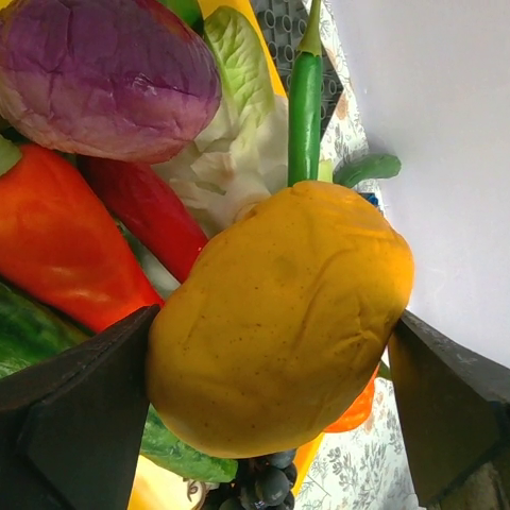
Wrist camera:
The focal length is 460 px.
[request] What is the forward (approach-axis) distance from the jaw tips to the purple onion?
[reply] around 42mm
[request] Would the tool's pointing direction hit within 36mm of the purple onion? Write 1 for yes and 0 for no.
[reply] 0
